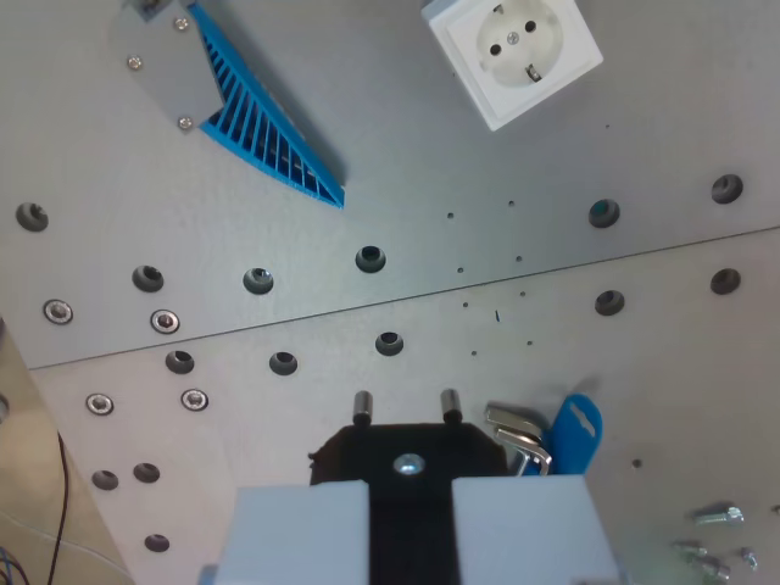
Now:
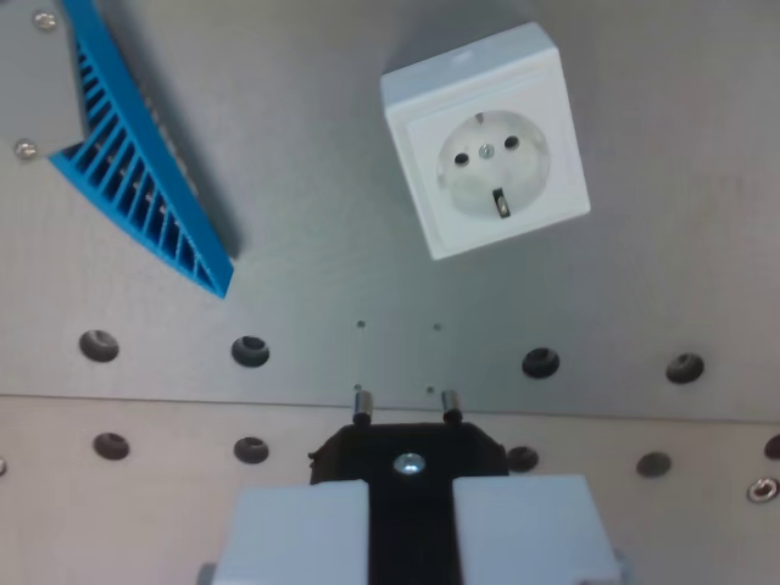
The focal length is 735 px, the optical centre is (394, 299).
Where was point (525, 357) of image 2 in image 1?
[589, 212]
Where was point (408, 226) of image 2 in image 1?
[469, 123]
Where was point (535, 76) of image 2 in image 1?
out of view
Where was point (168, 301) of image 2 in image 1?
[301, 232]
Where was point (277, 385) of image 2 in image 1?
[396, 283]
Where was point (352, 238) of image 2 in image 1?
[428, 144]
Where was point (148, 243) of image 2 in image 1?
[282, 178]
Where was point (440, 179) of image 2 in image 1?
[482, 65]
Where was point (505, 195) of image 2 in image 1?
[534, 67]
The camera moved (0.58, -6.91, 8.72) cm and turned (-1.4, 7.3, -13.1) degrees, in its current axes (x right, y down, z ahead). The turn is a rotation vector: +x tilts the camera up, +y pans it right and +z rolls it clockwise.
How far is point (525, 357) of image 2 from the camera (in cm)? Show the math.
In image 1: (589, 212)
Lens distortion: small
Without the rotation = (589, 212) rotated by (1.4, -7.3, 13.1) degrees = (509, 231)
Disparity in y = 231 − 357 = -126 px
Pixels from centre = 231 − 299 = -68 px
Depth = (focal length × move down − pixels from centre × move ahead) / disparity = (735 × (-6.91) − (-68) × 8.72) / (-126) = (-5078.85 − (-592.96)) / (-126) = -4485.89 / (-126) = 35.6 cm
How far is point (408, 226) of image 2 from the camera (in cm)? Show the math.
In image 1: (469, 123)
Lens distortion: small
Without the rotation = (469, 123) rotated by (1.4, -7.3, 13.1) degrees = (416, 117)
Disparity in y = 117 − 226 = -109 px
Pixels from centre = 117 − 299 = -182 px
Depth = (focal length × move down − pixels from centre × move ahead) / disparity = (735 × (-6.91) − (-182) × 8.72) / (-109) = (-5078.85 − (-1587.04)) / (-109) = -3491.81 / (-109) = 32.0 cm
